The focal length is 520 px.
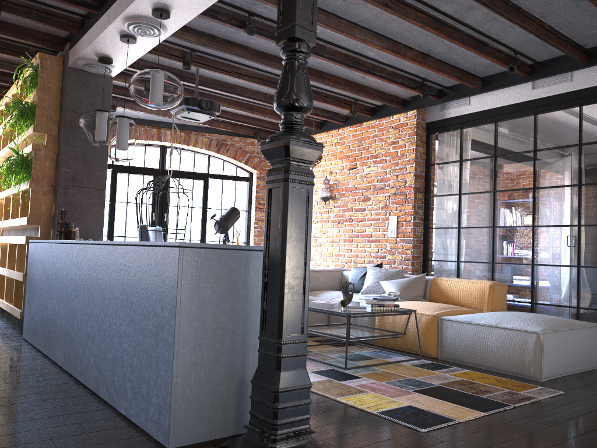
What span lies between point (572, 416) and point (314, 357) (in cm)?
187

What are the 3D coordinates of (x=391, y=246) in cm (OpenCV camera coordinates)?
(112, 23, 624)

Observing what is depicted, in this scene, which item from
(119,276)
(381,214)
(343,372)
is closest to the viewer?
(119,276)

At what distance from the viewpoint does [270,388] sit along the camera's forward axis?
6.52 ft

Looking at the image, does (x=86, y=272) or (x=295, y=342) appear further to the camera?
(x=86, y=272)

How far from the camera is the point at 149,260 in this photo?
2.34m

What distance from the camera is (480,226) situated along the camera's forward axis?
554 cm

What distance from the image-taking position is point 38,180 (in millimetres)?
4621

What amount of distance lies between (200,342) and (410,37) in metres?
3.43

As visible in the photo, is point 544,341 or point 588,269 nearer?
point 544,341

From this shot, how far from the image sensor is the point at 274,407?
1966 millimetres

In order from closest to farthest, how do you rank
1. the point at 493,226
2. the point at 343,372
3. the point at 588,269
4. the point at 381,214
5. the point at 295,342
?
the point at 295,342, the point at 343,372, the point at 588,269, the point at 493,226, the point at 381,214

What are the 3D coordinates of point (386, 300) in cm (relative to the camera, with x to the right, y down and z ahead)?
(69, 57, 405)

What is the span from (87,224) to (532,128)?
439 cm

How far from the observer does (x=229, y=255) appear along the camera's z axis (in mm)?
2247

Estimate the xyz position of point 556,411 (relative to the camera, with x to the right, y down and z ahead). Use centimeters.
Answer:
(144, 103, 288)

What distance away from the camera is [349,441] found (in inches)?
89.6

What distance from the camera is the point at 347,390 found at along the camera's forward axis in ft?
10.2

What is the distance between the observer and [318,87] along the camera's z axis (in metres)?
5.87

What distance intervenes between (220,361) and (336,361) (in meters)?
1.92

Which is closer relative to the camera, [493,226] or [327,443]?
[327,443]

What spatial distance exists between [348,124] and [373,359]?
3.72 meters

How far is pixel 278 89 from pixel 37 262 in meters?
2.99
